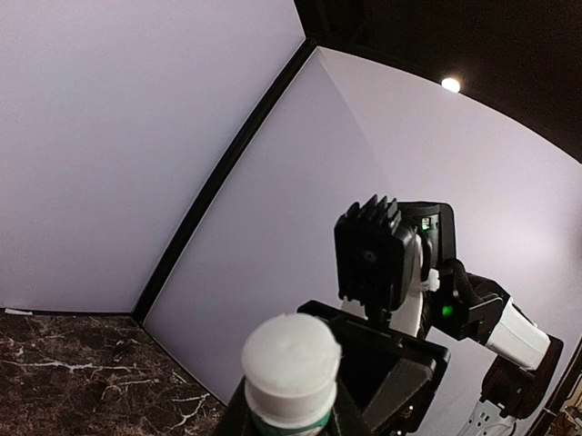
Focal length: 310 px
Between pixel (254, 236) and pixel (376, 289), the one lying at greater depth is pixel (254, 236).
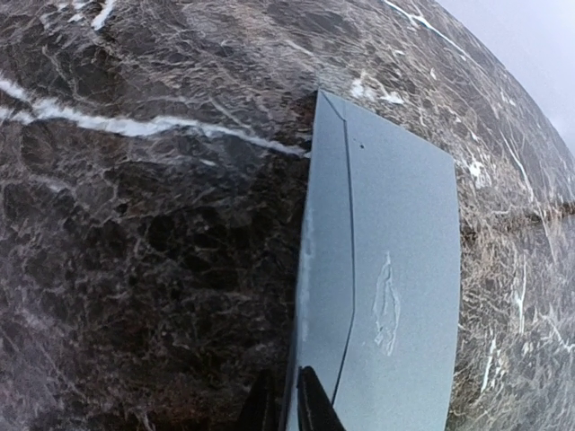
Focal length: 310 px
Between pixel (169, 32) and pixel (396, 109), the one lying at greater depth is pixel (396, 109).
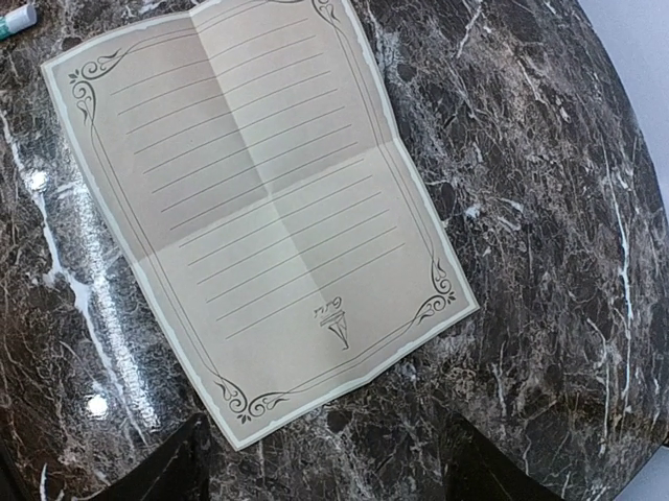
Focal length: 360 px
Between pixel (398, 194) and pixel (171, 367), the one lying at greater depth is pixel (398, 194).
